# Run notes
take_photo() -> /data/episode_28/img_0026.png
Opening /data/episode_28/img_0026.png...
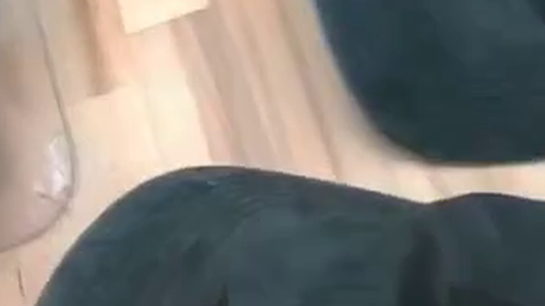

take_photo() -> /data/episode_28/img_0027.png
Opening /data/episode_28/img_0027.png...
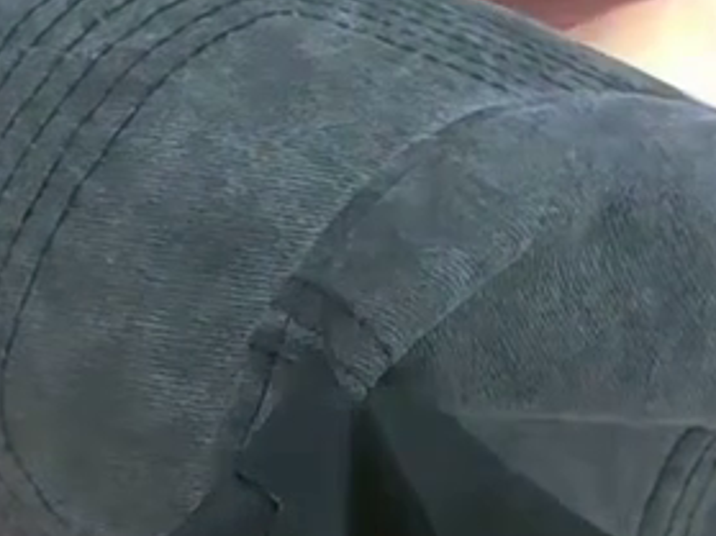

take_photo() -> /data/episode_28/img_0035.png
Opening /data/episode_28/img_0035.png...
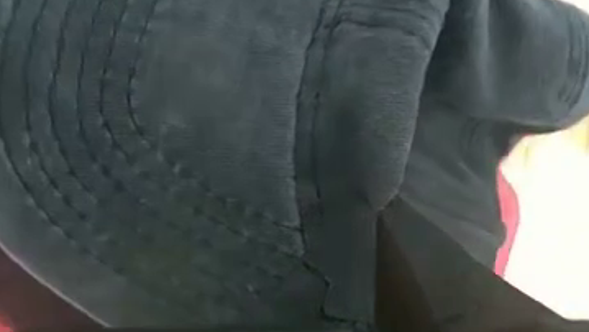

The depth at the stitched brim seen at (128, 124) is 11 centimetres.
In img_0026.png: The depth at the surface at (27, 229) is 26 centimetres.
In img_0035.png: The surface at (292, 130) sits 11 centimetres from the camera.
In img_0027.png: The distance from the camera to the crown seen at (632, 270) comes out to 12 centimetres.
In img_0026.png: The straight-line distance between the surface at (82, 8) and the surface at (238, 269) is 17 centimetres.
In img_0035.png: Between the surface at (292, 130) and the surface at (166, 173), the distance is 3 centimetres.
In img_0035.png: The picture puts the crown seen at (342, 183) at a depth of 11 centimetres.
